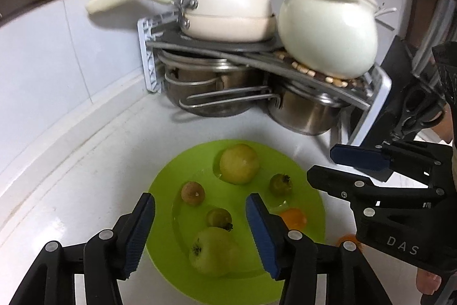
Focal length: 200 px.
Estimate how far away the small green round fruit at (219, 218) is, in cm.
21.5
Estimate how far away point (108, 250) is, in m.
0.066
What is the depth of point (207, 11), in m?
0.242
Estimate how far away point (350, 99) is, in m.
0.195
